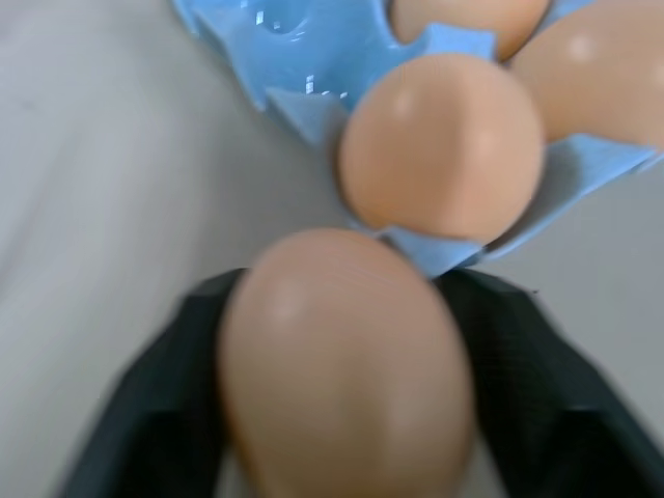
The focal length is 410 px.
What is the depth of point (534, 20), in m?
0.109
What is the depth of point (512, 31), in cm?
10.7
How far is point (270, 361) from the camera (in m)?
0.061
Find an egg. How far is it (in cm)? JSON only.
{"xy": [344, 370], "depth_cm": 5.9}
